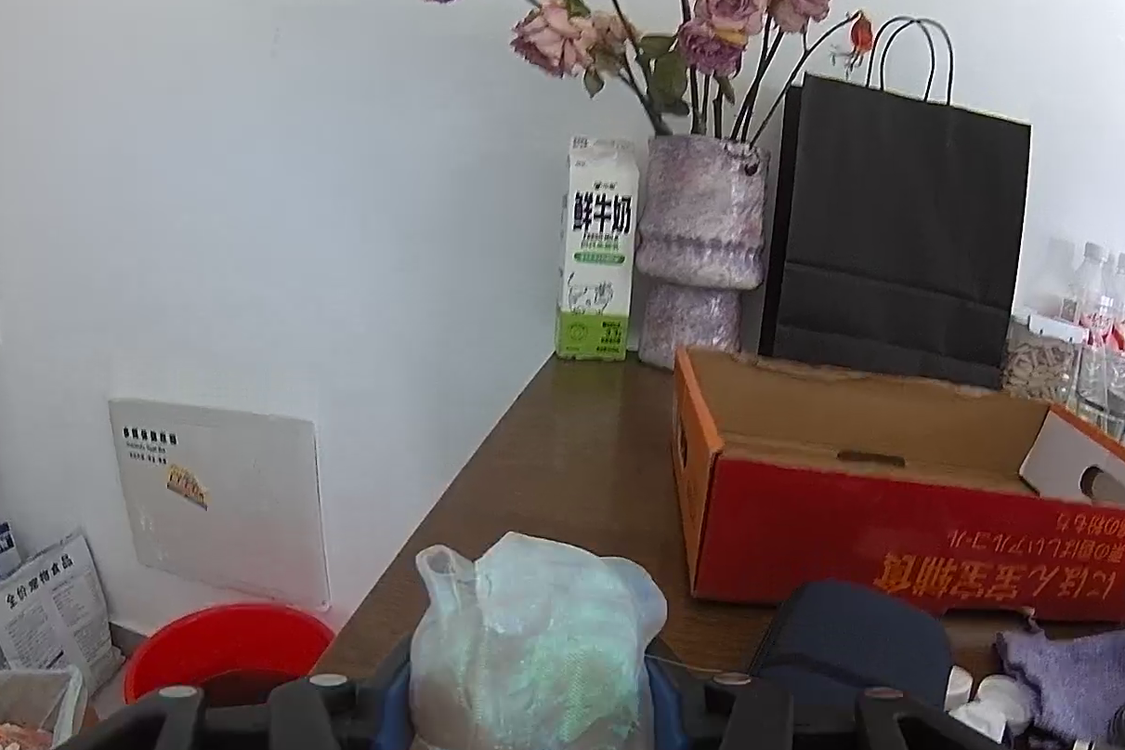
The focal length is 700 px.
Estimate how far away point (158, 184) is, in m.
0.861
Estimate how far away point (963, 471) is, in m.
0.491
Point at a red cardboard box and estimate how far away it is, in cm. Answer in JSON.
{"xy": [944, 496], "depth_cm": 27.1}
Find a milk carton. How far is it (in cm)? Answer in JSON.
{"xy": [603, 164], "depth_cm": 65.6}
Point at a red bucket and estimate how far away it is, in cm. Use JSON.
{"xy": [231, 651], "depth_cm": 101.4}
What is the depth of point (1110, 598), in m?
0.280
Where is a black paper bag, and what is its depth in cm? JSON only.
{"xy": [897, 231], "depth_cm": 59.8}
